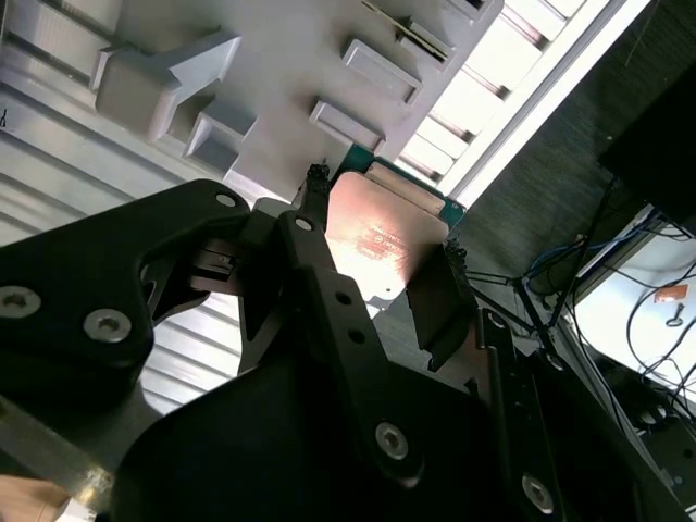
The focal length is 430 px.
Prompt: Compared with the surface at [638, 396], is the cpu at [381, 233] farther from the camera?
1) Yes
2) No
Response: 2

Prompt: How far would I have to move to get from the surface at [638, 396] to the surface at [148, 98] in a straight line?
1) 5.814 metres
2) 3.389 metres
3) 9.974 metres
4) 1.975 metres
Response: 4

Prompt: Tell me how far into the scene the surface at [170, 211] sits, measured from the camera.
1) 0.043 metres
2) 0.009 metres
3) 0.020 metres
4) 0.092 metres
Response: 4

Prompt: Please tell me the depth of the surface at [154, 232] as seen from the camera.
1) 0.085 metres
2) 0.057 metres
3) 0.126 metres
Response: 1

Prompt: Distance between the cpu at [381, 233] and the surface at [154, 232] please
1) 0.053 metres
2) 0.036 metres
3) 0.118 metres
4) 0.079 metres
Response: 4

